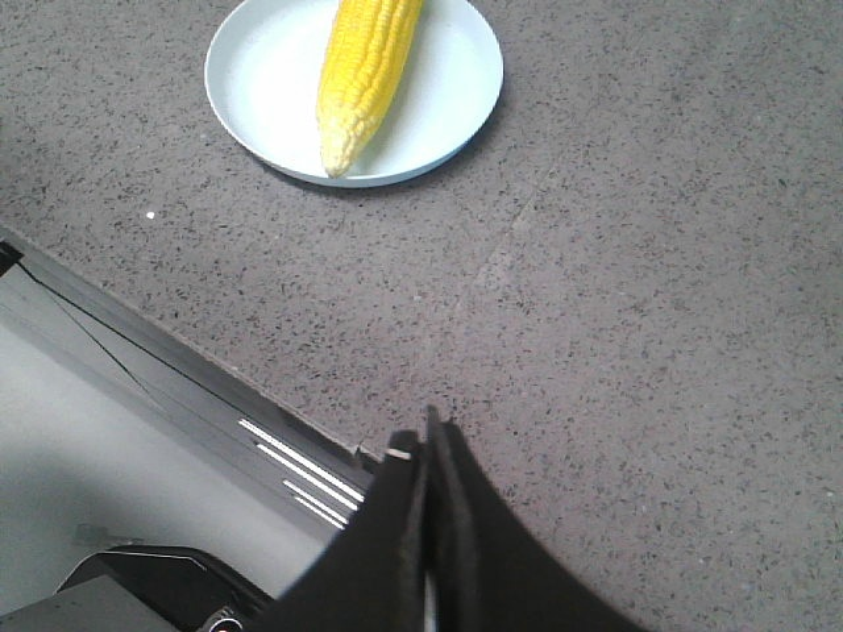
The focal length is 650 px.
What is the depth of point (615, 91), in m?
0.43
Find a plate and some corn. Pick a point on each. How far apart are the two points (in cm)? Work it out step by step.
Plate: pixel (265, 58), depth ~ 42.8 cm
Corn: pixel (373, 32), depth ~ 37.6 cm
Difference in the image plane ~ 7.4 cm
Depth difference = 42.8 - 37.6 = 5.2 cm
Straight-line distance = sqrt(difference in the image plane**2 + depth difference**2) = sqrt(7.4**2 + 5.2**2) = 9.0 cm
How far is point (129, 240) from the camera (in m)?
0.36
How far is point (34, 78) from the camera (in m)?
0.42
